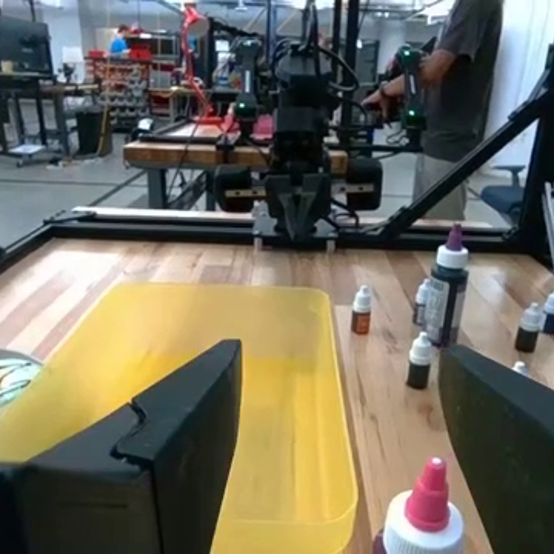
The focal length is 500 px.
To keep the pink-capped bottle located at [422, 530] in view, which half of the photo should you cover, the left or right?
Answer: Left.
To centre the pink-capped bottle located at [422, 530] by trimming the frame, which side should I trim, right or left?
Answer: Left.
